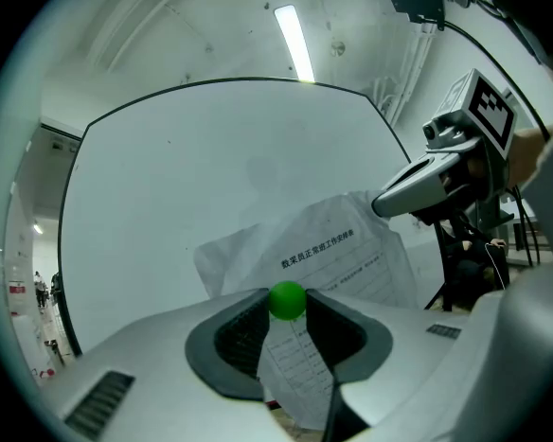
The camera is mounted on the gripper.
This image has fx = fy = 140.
* **farther from camera (the whiteboard seen at (191, 176) vs the surface at (298, 159)):** surface at (298, 159)
* **foreground pick, the small green ball seen at (287, 299) vs the surface at (280, 179):** small green ball seen at (287, 299)
* **measured depth of the surface at (403, 207) (meters):** 0.113
* **the surface at (178, 220) or the surface at (356, 135) in front:** surface at (178, 220)
